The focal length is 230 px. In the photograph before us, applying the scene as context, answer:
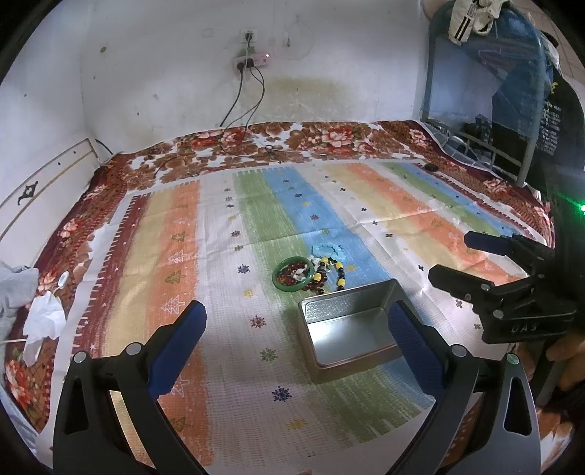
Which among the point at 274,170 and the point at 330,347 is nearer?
the point at 330,347

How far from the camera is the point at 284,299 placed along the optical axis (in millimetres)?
356

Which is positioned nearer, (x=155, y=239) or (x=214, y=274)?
(x=214, y=274)

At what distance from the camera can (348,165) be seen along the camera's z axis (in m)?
0.85

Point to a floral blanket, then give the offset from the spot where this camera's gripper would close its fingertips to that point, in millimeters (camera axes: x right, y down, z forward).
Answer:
(311,143), offset (71, -507, 875)

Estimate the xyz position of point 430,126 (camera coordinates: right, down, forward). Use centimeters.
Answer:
(89.6, -76.7, 116.6)

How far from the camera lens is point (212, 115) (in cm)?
98.9

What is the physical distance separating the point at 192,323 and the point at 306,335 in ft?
0.57

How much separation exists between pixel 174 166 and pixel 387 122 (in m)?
1.18

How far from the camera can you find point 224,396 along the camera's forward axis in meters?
0.22

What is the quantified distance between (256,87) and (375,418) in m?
1.30

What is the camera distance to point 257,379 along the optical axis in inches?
9.48

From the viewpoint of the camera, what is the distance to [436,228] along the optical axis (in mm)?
521

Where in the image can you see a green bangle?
(293,275)

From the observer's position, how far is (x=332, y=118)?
3.830 ft

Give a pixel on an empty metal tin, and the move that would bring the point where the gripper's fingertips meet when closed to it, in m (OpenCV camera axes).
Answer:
(349, 334), offset (0.076, 0.099, 0.166)

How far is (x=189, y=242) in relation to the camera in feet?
1.49

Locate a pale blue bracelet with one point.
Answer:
(328, 251)

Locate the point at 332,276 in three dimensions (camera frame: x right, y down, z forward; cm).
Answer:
(6.5, 6.3, 39.7)

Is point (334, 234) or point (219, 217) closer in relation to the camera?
point (334, 234)

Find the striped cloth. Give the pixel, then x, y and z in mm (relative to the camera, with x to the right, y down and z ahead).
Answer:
[176, 256], at (-250, 31, 419)

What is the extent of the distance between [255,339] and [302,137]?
3.211 ft
